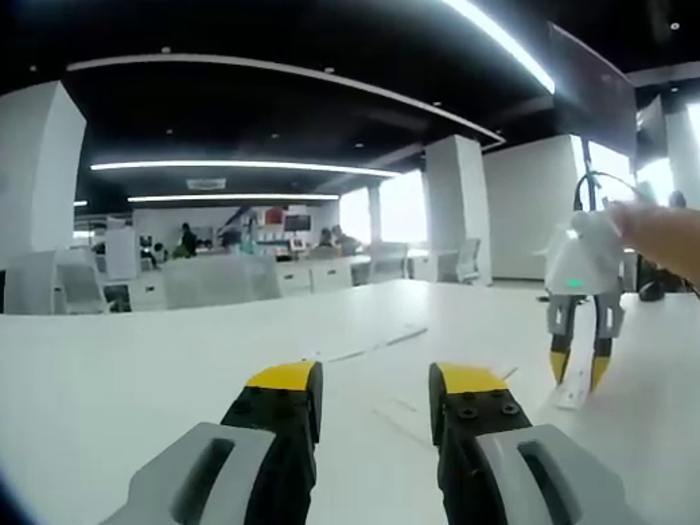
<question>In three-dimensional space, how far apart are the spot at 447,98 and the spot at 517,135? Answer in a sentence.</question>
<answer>The Euclidean distance from the spot at 447,98 to the spot at 517,135 measures 5.6 feet.</answer>
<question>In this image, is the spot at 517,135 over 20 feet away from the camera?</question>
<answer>no</answer>
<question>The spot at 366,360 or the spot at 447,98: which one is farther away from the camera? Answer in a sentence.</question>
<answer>Between the spot at 366,360 and the spot at 447,98, the more distant from the lens is the spot at 447,98.</answer>
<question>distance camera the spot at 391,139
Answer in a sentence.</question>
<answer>Seen from the camera, the spot at 391,139 lies at a depth of 13.6 feet.</answer>
